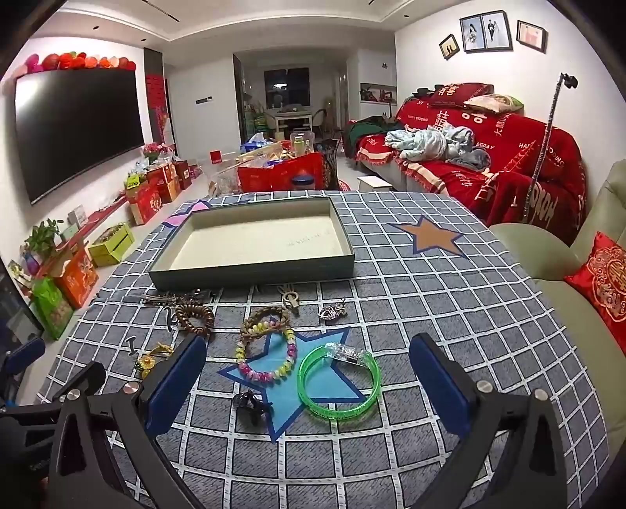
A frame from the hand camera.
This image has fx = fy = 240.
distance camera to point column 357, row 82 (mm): 3618
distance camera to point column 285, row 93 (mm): 4695
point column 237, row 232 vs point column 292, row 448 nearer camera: point column 292, row 448
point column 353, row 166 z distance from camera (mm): 2953
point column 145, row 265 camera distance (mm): 369
